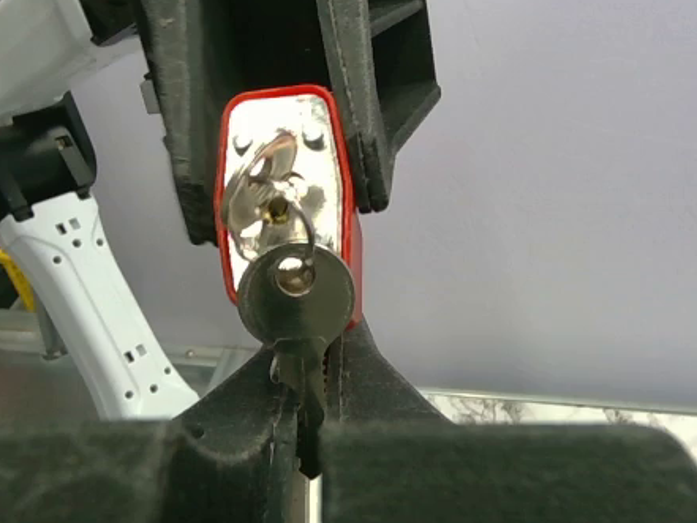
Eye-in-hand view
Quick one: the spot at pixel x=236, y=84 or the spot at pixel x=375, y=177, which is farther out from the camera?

spot at pixel x=236, y=84

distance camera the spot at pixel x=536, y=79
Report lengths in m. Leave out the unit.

0.600

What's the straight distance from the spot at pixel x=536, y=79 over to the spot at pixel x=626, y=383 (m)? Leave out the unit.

0.396

